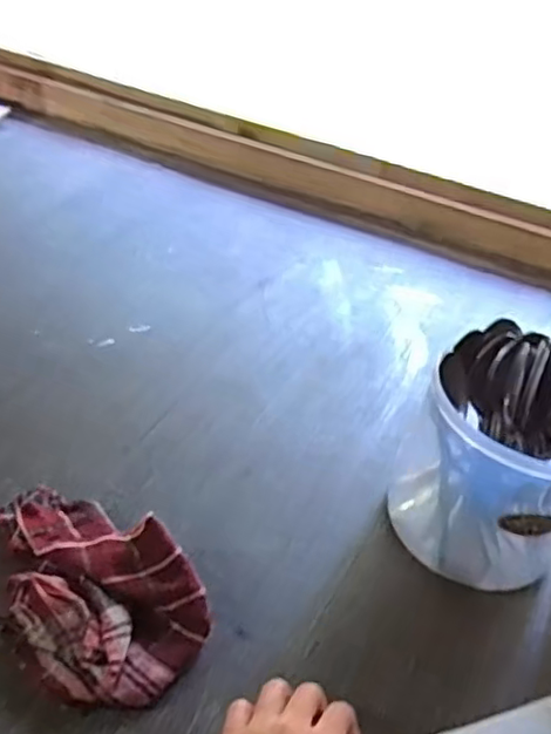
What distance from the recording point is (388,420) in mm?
658

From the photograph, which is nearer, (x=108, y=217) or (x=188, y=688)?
(x=188, y=688)

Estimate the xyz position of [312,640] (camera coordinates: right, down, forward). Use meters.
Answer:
(0.025, 0.186, 0.464)

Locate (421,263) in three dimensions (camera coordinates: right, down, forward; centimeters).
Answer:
(17.7, -12.5, 90.0)

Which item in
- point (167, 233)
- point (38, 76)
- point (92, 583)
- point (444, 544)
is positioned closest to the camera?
point (92, 583)

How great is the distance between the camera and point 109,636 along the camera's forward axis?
417mm

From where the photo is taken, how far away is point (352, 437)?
0.631 m

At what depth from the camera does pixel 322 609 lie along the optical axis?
48.4 cm

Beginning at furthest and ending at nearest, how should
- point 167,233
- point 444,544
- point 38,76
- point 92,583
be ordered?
1. point 38,76
2. point 167,233
3. point 444,544
4. point 92,583

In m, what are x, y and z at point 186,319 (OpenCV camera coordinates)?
(-0.095, -0.050, 0.745)

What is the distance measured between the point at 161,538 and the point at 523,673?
0.259 m

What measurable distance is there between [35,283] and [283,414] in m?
0.320

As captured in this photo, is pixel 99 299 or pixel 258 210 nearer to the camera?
pixel 99 299

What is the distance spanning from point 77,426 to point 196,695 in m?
0.266

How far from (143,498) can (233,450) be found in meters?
0.095

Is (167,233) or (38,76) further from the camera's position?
(38,76)

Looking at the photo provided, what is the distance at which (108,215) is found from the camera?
0.894 metres

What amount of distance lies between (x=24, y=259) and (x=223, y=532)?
43.6cm

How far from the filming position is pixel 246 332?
2.429 ft

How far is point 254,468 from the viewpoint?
0.584m

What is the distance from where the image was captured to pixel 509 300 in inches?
32.81

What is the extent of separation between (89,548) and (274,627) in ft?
0.453

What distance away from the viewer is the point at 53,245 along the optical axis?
2.677 ft
